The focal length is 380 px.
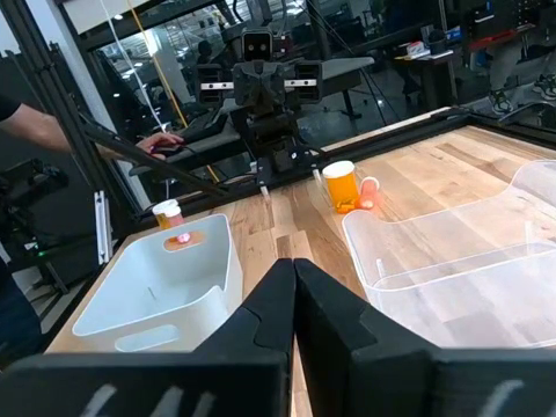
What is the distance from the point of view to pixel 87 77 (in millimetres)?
3283

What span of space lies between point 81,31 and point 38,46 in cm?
337.5

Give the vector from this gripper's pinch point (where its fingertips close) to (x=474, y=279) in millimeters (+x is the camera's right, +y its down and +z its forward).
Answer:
(173, 47, 240)

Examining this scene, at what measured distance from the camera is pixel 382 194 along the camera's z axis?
57.7 centimetres

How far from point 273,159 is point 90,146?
0.353 metres

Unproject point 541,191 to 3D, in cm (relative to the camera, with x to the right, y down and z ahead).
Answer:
(30.2, -1.9, 44.0)

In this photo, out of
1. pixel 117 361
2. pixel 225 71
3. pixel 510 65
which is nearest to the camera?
pixel 117 361

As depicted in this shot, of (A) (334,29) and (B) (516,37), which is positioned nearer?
(B) (516,37)

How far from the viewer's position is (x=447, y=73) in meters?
3.122

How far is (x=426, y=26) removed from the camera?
297.2 centimetres

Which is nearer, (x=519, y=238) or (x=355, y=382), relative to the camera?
(x=355, y=382)

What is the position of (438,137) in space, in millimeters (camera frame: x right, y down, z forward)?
(307, -137, 731)

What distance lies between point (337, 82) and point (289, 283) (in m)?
1.074

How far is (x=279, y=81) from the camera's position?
1.735 ft

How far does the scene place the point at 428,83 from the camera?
3054 mm

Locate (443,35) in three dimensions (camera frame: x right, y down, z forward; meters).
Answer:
(1.102, -1.161, 2.540)

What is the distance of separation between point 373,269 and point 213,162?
786 millimetres

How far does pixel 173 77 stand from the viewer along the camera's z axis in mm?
3440

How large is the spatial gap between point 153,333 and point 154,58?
3.573 meters

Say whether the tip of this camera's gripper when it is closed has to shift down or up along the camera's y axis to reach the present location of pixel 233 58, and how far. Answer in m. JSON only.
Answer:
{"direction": "up", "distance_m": 0.260}

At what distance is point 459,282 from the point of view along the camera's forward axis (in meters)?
0.352

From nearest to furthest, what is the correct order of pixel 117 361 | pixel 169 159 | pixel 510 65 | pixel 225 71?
pixel 117 361
pixel 225 71
pixel 169 159
pixel 510 65

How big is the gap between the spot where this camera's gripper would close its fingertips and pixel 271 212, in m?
0.537

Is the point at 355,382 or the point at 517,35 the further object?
the point at 517,35

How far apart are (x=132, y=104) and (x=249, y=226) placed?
3388mm

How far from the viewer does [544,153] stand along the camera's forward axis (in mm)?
532

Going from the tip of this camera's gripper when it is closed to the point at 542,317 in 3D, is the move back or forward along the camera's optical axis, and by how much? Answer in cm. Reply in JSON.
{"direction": "forward", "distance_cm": 18.3}
